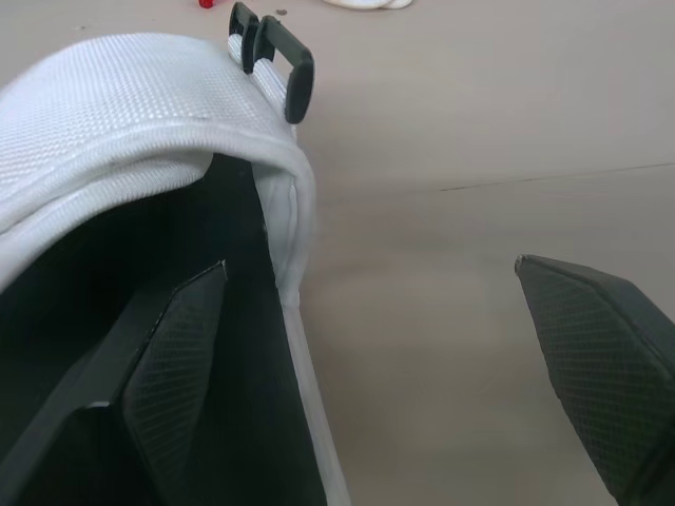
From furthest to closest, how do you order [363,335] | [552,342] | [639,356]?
[363,335] > [552,342] > [639,356]

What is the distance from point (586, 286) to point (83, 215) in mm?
92

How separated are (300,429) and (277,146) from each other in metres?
0.062

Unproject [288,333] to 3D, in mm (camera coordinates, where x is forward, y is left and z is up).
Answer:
(122, 15, -24)

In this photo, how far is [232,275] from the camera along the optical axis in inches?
4.22

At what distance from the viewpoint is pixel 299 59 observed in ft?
0.333

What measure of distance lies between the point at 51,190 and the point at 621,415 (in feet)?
0.334

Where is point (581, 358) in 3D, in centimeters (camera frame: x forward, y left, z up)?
(7.5, -4.4, -2.0)

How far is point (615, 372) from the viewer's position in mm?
66

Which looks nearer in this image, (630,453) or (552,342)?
(630,453)

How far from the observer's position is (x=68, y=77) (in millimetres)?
103

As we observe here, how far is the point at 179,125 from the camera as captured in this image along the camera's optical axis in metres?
0.078

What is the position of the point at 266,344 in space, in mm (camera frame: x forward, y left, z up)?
(100, 18, -22)

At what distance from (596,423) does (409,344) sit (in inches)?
2.35

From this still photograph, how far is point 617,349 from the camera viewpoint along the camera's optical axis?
66 millimetres

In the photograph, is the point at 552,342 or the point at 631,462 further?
the point at 552,342

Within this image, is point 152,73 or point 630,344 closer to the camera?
point 630,344

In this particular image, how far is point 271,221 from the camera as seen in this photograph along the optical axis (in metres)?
0.108

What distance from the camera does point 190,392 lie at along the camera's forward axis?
0.072 meters

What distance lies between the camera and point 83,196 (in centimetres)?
7.3

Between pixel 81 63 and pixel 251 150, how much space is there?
0.208ft

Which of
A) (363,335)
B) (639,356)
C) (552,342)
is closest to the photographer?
(639,356)

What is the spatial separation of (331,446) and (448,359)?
0.139ft
